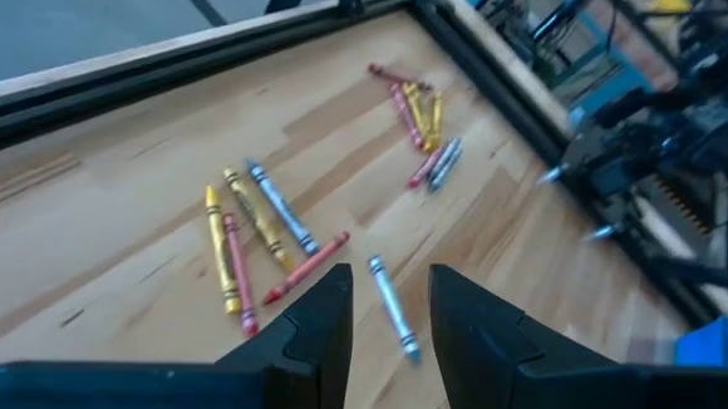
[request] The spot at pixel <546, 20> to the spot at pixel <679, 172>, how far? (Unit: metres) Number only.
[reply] 2.19
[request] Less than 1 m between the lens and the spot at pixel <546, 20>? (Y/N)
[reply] N
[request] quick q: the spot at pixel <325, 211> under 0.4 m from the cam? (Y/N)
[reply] Y
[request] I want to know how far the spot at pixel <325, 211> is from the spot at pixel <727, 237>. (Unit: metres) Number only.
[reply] 4.12
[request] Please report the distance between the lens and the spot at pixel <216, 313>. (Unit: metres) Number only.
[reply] 0.26
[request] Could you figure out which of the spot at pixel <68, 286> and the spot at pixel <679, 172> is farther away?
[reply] spot at pixel <679, 172>
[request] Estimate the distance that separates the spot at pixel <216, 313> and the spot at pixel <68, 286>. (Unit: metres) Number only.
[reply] 0.08
